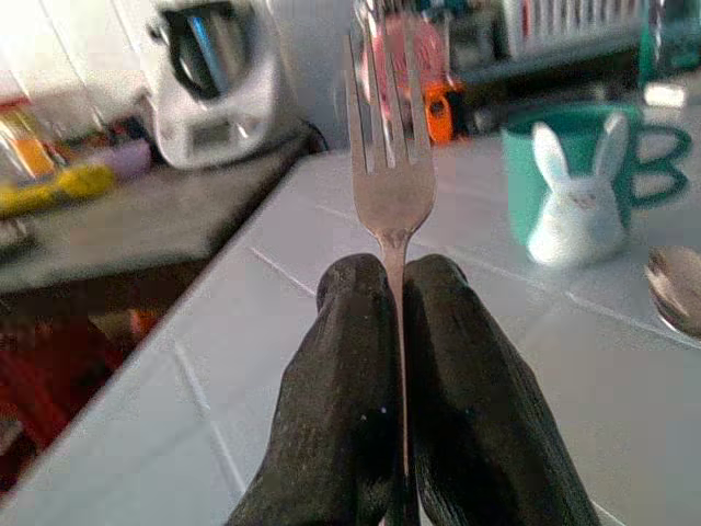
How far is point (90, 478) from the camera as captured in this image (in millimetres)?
222

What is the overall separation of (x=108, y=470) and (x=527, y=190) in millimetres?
286

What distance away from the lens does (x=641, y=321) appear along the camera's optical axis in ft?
0.775

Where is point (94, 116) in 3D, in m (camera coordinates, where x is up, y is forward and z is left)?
(0.372, 1.163, 0.670)

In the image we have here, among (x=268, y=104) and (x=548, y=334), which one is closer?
(x=548, y=334)

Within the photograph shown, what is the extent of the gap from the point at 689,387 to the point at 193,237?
1.629 feet

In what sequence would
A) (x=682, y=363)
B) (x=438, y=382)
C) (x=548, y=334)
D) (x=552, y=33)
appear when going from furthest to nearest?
(x=552, y=33) → (x=548, y=334) → (x=682, y=363) → (x=438, y=382)

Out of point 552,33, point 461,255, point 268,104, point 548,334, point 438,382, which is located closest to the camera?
point 438,382

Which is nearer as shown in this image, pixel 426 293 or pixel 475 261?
pixel 426 293

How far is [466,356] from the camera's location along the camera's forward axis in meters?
0.065

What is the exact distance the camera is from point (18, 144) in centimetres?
102.6

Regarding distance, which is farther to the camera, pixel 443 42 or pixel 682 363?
pixel 443 42

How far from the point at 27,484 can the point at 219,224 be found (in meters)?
0.378

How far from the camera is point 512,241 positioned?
34.3cm

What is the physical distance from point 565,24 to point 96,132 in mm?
1056

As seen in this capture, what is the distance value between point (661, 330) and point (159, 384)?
0.953ft

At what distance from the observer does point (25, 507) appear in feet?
0.712

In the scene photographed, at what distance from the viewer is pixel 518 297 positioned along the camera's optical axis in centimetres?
27.9

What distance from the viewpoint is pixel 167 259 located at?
0.541 m

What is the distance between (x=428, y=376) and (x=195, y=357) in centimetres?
26.7

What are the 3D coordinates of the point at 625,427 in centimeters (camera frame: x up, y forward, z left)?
(-7.1, 18.5, -11.5)

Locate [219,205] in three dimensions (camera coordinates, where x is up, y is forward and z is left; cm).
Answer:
(7.6, 64.0, 18.7)

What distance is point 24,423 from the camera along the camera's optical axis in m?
0.948
